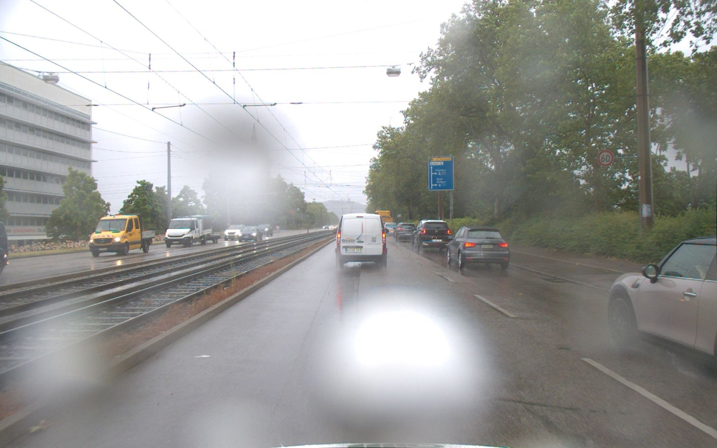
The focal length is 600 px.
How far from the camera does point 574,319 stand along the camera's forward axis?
10.0m

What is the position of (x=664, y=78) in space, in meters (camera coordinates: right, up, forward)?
(13.41, 6.04, 26.99)

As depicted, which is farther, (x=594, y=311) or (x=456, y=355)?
(x=594, y=311)

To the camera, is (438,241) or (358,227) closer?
(358,227)

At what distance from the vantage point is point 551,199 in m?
35.9

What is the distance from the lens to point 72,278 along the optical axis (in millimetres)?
19930

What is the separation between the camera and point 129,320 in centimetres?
1130

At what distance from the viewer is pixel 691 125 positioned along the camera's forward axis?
18.8 meters

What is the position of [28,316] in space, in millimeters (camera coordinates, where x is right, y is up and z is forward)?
(-6808, -1846, 12208)

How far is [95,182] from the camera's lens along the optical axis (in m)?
57.6

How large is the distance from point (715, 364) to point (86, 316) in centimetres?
1048

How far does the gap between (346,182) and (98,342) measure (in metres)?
11.4

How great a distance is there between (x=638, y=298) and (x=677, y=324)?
26.5 inches

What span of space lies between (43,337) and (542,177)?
25.3m

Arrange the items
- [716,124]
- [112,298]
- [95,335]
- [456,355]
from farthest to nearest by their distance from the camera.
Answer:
[716,124] > [112,298] > [95,335] > [456,355]

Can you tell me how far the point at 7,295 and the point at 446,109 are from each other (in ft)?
87.2

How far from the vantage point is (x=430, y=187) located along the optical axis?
63.4 m

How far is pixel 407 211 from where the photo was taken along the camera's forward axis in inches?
2511

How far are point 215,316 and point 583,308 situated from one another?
657 cm

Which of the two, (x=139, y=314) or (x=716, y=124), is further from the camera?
(x=716, y=124)

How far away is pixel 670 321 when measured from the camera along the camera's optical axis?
6758 millimetres

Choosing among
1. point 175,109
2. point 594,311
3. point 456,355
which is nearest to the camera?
point 456,355

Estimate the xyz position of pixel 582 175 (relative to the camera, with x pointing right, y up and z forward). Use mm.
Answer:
(12139, 2367, 33532)
